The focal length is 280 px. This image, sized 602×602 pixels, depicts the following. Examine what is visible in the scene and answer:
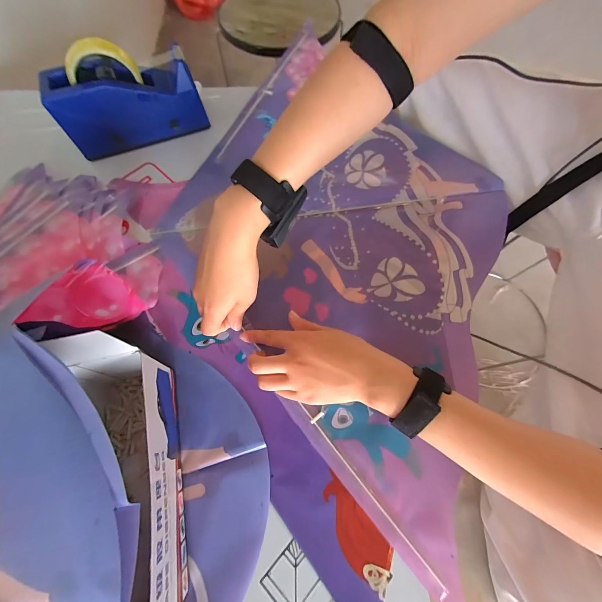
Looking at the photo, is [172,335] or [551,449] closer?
[551,449]

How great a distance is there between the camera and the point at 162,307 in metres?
0.371

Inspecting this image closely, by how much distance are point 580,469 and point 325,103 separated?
0.340 m

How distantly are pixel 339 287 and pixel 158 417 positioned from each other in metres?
0.249

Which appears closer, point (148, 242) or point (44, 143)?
point (148, 242)

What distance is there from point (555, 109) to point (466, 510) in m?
0.535

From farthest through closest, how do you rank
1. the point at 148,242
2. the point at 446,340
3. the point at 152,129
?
the point at 152,129 → the point at 148,242 → the point at 446,340

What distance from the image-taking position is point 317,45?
56.8cm

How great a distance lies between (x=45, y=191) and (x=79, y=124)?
10.9cm

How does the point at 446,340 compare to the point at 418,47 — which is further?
the point at 446,340

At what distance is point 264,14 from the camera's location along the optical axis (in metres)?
0.667

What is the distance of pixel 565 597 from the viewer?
0.213 metres

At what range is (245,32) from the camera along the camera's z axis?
646 millimetres

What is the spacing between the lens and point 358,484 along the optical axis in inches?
11.71

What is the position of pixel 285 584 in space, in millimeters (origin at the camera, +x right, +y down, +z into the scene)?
(-14, 272, 271)

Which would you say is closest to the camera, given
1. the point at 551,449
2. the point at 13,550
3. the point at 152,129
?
the point at 13,550

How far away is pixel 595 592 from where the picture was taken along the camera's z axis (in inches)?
8.25

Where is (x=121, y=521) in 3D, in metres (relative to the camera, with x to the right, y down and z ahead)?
(-0.102, 0.125, 0.160)

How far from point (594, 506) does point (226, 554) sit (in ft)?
1.000

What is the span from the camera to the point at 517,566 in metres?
0.234

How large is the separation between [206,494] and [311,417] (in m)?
0.132

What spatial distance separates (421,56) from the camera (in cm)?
22.4

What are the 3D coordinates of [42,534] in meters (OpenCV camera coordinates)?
(-0.146, 0.132, 0.160)
